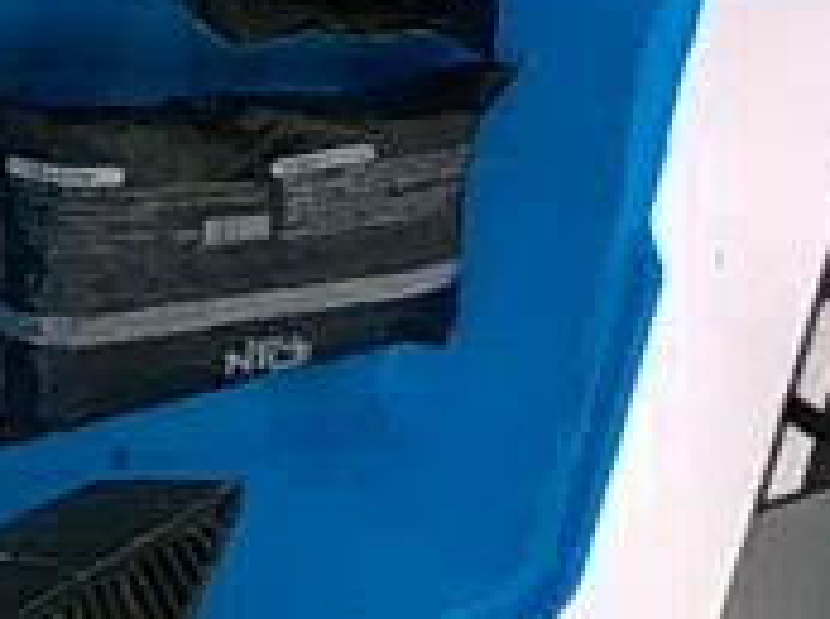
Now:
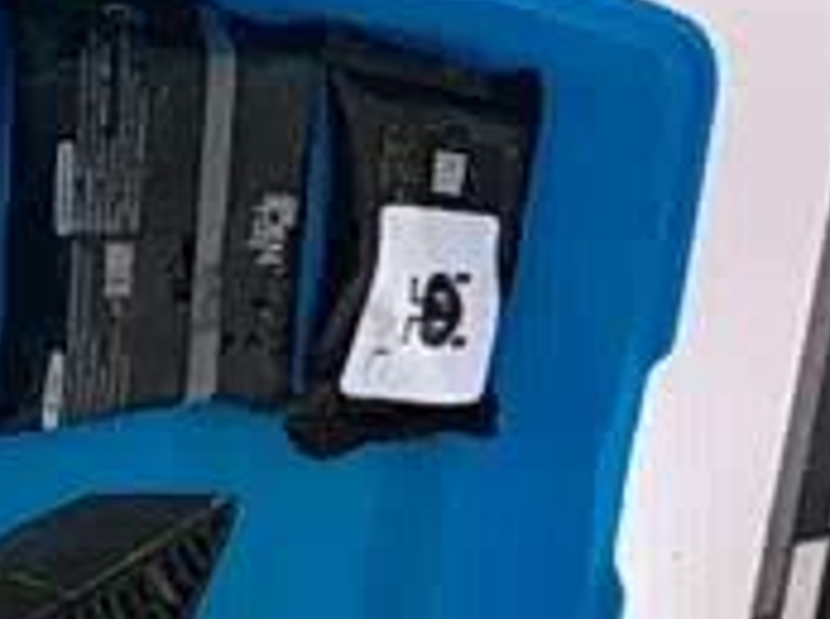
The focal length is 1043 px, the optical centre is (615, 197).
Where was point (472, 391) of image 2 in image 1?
out of view
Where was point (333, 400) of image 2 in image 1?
out of view
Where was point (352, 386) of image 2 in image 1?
out of view
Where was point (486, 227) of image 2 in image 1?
out of view
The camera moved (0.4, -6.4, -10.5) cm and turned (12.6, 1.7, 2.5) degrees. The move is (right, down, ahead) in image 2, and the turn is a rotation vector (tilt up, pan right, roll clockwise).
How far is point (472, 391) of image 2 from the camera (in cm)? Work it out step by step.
Match in image 1: out of view, so can't triangulate
Estimated depth ~ 36.0 cm
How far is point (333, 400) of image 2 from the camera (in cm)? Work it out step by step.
Match in image 1: out of view, so can't triangulate
Estimated depth ~ 33.0 cm
